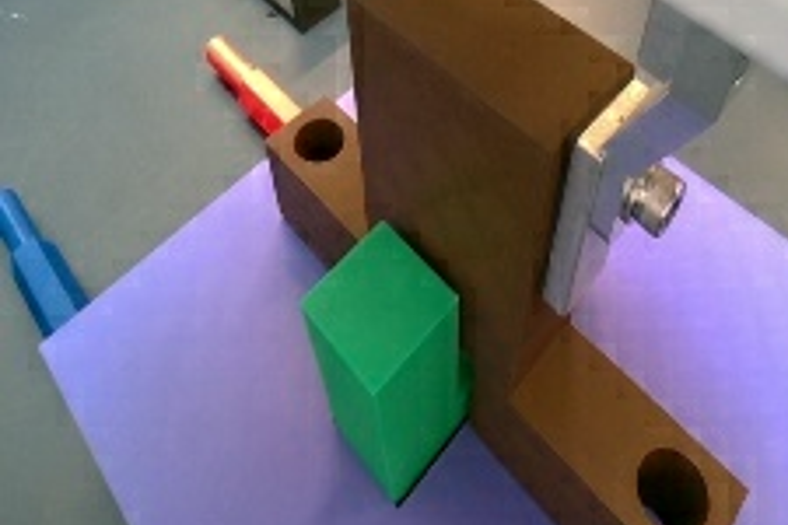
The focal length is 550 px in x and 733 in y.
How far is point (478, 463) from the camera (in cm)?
18.0
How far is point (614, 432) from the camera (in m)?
0.162
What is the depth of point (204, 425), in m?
0.187
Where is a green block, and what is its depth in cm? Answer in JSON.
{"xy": [386, 355], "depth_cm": 13.7}
